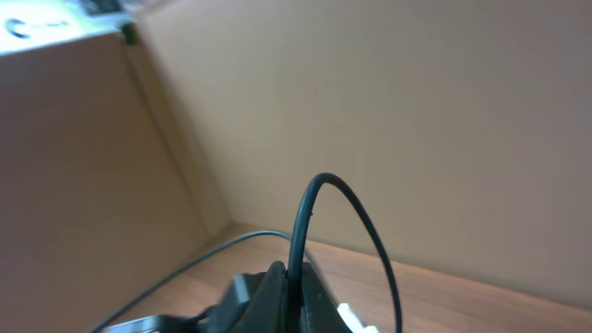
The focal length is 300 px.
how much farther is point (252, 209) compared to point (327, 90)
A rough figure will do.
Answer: That's about 41 cm.
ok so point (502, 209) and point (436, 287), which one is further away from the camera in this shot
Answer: That's point (436, 287).
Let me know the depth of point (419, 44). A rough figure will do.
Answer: It's 52 cm away.
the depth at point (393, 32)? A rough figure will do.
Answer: It's roughly 53 cm from the lens.
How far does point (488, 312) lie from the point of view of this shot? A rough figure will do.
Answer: Roughly 61 cm.
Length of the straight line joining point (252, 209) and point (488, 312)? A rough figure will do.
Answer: Just about 74 cm.
